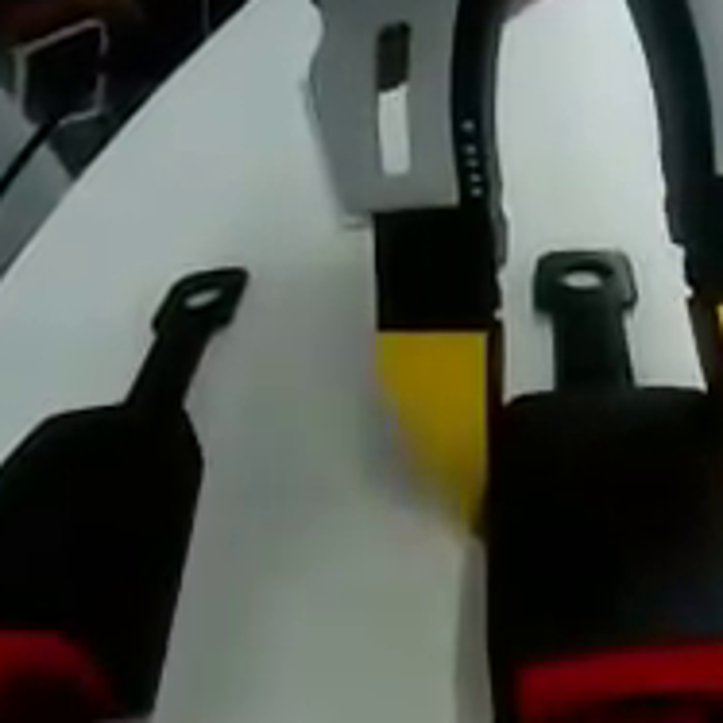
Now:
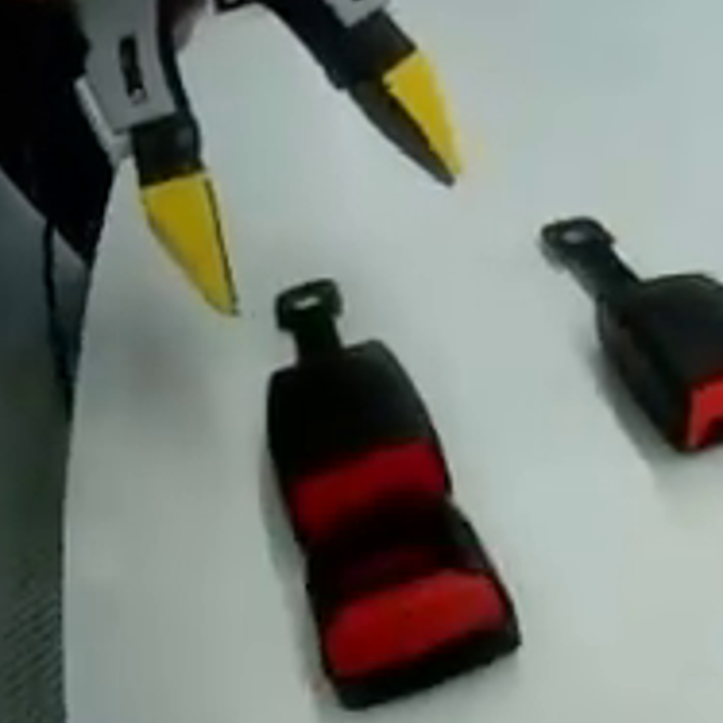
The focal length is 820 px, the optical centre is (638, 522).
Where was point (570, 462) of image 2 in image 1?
[385, 704]
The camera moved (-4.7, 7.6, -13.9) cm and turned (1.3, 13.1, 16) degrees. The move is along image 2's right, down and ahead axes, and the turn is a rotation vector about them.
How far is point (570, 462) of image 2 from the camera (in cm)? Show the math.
In image 1: (385, 704)
Lens distortion: too large to triangulate
Depth ≈ 27.6 cm
